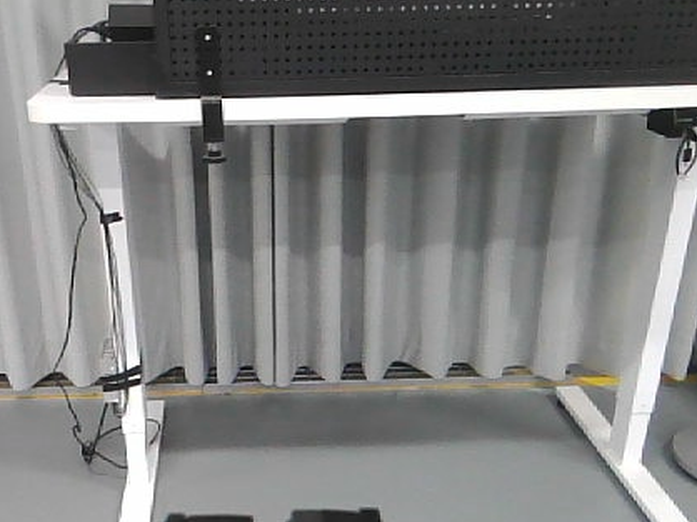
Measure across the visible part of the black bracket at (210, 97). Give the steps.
Real span ~ 17.9 cm
Edges: (207, 27), (214, 162)
Span in the image = sqrt((214 - 207)**2 + (162 - 27)**2) = 135 px
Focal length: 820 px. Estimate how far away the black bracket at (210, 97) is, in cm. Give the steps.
Distance from the camera = focal length * real span / span in the image = 820 * 17.9 / 135 = 108.7 cm
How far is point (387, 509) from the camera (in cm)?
165.2
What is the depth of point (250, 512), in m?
1.674
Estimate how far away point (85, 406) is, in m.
2.041
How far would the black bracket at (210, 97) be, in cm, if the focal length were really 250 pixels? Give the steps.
Distance from the camera = focal length * real span / span in the image = 250 * 17.9 / 135 = 33.1 cm
